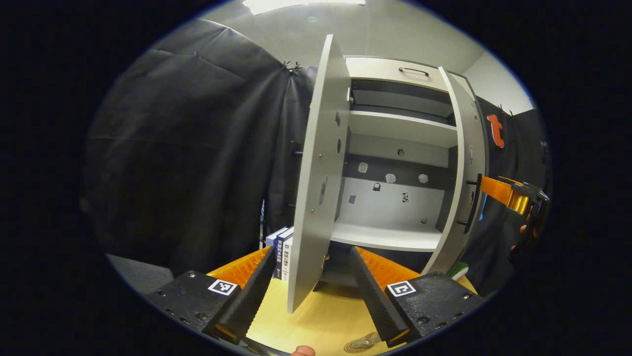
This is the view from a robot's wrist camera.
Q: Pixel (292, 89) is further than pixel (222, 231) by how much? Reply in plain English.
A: Roughly 28.6 centimeters.
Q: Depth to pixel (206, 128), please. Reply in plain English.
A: The camera is 44.6 centimeters from pixel (206, 128).
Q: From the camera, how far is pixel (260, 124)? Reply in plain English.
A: Approximately 73.6 centimeters.
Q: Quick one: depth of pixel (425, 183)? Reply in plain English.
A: The camera is 58.9 centimeters from pixel (425, 183).
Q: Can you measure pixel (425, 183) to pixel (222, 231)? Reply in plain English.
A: Roughly 93.7 centimeters in a straight line.
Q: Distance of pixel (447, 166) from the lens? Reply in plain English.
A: About 54.7 centimeters from the camera.
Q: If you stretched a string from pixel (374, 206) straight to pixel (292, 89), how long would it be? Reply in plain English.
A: Estimated: 92.8 centimeters.
